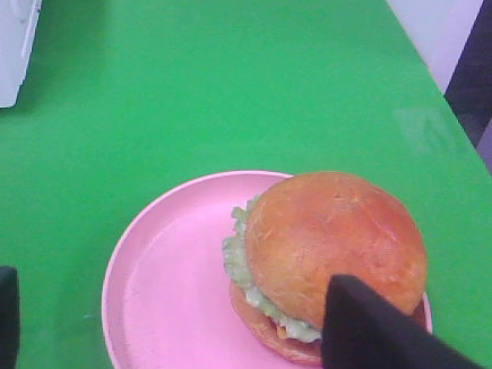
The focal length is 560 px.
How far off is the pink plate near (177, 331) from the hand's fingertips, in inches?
About 10.7 inches
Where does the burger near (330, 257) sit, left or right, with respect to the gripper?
Right
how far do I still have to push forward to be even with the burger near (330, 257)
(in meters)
About 0.167 meters
